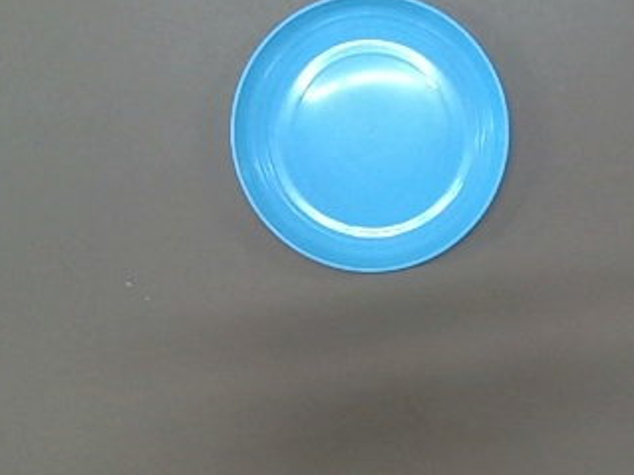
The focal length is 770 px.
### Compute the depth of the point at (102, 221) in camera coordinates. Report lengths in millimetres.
Looks like 599 mm.

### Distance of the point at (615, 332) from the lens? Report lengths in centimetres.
I'd say 56.7 cm.

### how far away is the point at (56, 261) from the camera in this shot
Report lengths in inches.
I'd estimate 23.9 in.

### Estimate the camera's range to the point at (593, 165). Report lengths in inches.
It's 21.7 in away.

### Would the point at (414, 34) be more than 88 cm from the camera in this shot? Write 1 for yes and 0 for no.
0

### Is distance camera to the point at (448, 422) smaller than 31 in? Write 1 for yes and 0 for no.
1

